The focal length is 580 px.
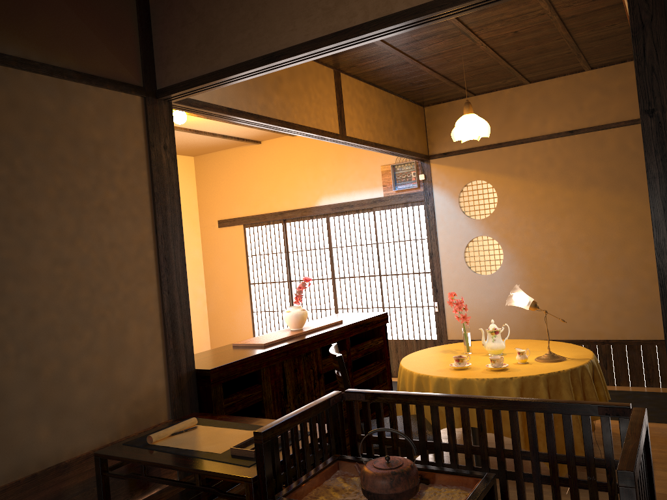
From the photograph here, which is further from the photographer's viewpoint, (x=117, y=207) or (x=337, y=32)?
(x=117, y=207)

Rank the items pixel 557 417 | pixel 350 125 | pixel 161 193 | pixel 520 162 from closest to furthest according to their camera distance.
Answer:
pixel 161 193 → pixel 557 417 → pixel 350 125 → pixel 520 162

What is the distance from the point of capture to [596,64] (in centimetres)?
543

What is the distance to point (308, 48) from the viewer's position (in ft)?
8.48

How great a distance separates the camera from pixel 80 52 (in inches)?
108

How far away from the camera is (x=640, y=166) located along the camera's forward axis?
211 inches

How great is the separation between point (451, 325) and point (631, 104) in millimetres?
2837

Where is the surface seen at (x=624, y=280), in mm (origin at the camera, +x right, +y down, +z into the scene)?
(2748, 443, 5443)

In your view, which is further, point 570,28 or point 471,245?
point 471,245

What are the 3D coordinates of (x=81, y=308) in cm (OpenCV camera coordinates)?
(-114, 34, 261)

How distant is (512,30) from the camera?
4289mm

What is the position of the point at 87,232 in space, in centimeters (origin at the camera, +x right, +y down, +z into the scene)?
(-114, -1, 268)

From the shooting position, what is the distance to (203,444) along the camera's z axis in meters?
2.44

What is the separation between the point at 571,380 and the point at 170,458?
241 cm

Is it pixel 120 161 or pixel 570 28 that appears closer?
pixel 120 161

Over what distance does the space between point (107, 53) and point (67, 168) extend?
65 centimetres

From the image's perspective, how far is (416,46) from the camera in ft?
14.6

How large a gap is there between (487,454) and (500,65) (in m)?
3.89

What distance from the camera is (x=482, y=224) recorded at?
613 centimetres

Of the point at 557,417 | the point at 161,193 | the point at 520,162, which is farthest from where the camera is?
the point at 520,162

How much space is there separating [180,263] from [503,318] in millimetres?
3984

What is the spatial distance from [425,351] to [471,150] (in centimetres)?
258

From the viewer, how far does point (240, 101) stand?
3.71 meters
